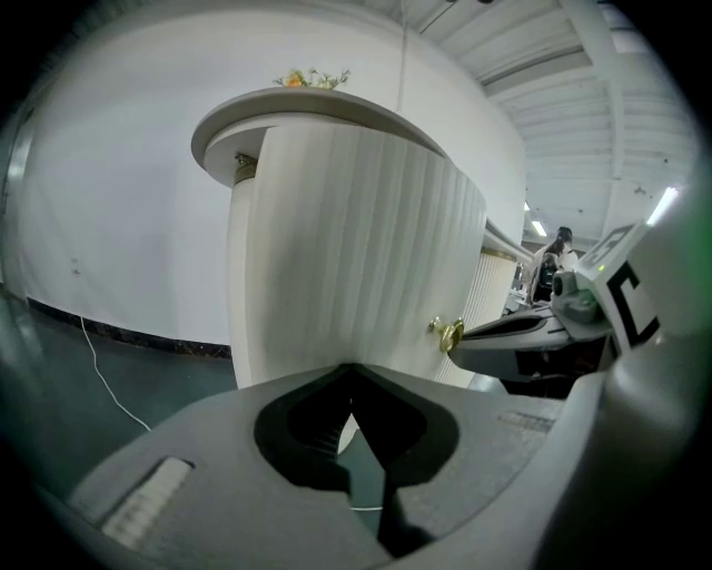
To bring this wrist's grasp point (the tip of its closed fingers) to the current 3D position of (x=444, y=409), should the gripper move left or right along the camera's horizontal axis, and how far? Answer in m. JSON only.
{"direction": "right", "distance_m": 0.030}

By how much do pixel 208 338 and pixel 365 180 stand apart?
0.941 metres

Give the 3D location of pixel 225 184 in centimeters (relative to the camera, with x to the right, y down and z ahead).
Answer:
(-29.4, -22.8, 29.5)

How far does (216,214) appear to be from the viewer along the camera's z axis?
0.537 m

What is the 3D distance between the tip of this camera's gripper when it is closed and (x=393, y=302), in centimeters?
4.5

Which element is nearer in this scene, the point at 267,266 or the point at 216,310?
the point at 267,266

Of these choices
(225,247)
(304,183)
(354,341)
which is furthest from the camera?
(225,247)

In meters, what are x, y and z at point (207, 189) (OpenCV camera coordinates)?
(-0.589, -0.379, 0.496)

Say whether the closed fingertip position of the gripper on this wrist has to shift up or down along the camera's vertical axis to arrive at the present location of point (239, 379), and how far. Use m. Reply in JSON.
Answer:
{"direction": "down", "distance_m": 0.154}

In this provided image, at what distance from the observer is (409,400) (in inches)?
2.51

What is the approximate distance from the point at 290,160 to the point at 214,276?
2.456ft

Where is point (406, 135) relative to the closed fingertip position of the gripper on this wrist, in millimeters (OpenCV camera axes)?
(43, -197, 17)

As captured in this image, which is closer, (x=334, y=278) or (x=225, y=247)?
(x=334, y=278)

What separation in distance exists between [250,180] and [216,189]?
0.560 meters

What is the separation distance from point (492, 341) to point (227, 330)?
905 mm

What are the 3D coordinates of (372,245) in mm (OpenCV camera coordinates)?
(11, -24, 103)

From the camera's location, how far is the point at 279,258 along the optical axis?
9.9 centimetres

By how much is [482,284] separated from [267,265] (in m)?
0.743

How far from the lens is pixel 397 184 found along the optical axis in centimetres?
9.8

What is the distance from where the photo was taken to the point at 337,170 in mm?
91

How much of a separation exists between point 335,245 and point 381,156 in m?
0.067

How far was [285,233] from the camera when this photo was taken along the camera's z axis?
0.316 ft

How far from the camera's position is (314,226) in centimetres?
9.6

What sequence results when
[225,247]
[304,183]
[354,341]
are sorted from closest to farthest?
1. [304,183]
2. [354,341]
3. [225,247]

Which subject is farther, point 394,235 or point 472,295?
point 472,295

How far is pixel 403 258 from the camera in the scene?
4.28 inches

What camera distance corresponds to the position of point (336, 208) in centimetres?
9.6
